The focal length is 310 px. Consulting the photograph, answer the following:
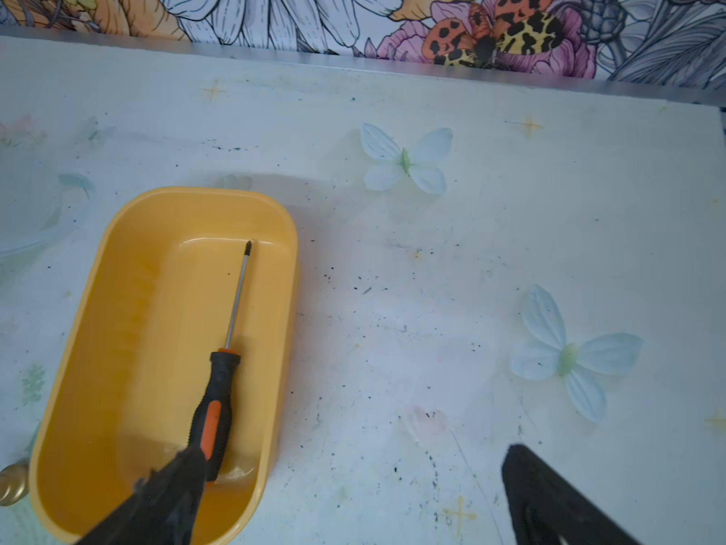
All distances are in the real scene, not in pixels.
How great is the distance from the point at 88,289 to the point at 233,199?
5.09 inches

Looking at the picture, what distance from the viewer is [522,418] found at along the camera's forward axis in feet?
0.850

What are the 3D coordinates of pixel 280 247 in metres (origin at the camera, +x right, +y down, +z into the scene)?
(-0.084, -0.022, 0.306)

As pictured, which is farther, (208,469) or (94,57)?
(94,57)

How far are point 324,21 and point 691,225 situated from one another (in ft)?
1.463

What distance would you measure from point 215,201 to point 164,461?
21.2 cm

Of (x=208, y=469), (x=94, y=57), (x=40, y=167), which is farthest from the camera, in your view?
(x=94, y=57)

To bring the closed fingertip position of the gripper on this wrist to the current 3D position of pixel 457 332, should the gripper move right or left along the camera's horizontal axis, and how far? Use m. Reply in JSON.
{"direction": "right", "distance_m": 0.090}

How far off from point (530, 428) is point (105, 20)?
68.6 centimetres

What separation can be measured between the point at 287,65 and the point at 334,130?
0.368ft

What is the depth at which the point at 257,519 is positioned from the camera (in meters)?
0.239

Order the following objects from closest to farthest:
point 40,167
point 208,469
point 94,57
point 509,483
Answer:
point 509,483 < point 208,469 < point 40,167 < point 94,57

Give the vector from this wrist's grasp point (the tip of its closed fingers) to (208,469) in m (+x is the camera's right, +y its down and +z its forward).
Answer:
(-0.115, 0.087, 0.133)

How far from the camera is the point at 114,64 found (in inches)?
15.54

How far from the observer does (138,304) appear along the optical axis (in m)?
0.275

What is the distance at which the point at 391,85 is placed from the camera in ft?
1.221

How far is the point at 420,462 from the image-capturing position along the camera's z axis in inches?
9.83

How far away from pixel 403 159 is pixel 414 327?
0.568 feet

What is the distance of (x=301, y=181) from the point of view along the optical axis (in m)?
0.335

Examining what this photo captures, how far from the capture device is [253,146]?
351 mm

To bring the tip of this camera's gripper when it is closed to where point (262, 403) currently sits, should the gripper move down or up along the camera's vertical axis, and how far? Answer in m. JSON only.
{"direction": "down", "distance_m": 0.054}

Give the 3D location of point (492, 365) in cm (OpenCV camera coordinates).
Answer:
(11.5, 7.9, 27.3)

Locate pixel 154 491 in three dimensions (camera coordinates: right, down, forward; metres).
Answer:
(-0.050, 0.049, 0.070)

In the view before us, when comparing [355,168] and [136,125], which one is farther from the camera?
[136,125]

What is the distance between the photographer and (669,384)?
26.5 cm

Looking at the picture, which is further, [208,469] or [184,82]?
[184,82]

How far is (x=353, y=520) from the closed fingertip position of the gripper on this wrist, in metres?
0.197
